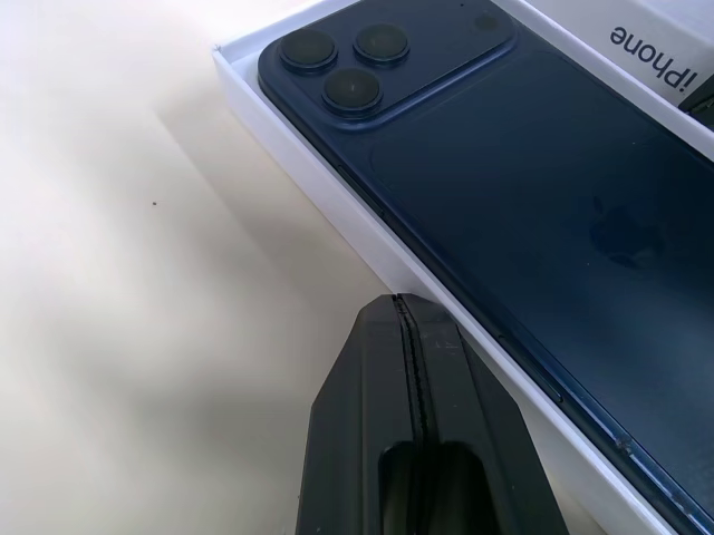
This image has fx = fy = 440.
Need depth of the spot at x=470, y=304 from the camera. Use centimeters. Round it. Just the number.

9

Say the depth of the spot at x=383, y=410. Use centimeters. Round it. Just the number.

6

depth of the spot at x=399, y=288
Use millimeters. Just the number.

99

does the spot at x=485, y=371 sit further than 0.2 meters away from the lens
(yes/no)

no

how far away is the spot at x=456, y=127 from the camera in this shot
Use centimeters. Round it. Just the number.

11

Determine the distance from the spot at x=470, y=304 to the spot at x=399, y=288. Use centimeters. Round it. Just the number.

2

